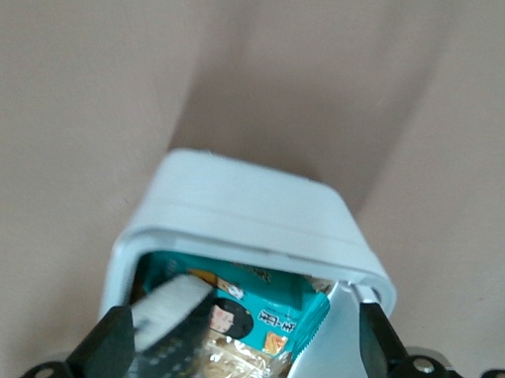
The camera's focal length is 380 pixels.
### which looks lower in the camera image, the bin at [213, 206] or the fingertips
The fingertips

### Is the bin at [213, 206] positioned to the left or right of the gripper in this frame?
Left

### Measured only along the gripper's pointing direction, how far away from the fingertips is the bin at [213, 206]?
5.7 centimeters

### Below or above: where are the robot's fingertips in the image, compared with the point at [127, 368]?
Above

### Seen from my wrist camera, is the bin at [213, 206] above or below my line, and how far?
3.3 centimeters up

